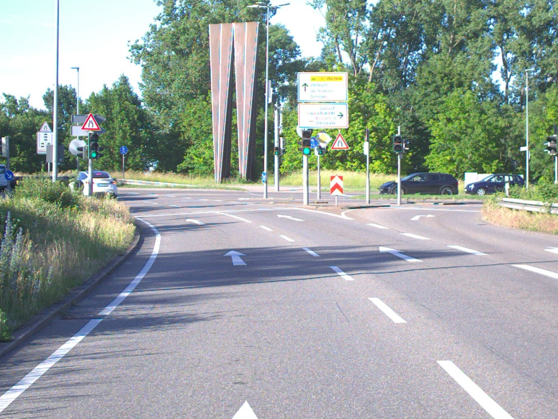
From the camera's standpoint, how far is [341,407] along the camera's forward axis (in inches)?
344

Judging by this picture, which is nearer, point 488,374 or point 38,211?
point 488,374

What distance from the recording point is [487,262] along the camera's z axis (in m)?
22.9

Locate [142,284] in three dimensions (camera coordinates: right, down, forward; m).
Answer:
(-1.93, 1.06, 18.88)

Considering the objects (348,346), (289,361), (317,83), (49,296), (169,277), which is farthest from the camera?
(317,83)

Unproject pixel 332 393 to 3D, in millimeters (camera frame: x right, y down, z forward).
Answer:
(382, 1292, 9476)

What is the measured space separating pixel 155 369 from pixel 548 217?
88.2 ft

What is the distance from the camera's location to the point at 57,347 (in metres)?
12.1

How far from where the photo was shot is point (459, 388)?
31.5ft

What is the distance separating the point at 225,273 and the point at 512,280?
4.63 m

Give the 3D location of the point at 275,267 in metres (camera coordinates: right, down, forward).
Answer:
(-0.06, 0.96, 22.26)

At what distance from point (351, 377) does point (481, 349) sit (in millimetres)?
1940

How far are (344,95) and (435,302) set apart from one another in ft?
143

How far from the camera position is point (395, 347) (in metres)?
11.9

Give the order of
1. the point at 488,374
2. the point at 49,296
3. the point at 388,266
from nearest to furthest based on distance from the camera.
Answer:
1. the point at 488,374
2. the point at 49,296
3. the point at 388,266

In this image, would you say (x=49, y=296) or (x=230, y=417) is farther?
(x=49, y=296)

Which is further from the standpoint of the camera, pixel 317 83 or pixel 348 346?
pixel 317 83

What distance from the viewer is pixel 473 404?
29.4 ft

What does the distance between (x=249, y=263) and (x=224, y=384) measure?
13.5 metres

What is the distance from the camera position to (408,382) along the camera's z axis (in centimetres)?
990

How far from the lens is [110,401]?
9.29 m

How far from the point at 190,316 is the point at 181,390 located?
5128 mm

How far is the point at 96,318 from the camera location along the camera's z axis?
14.5 meters
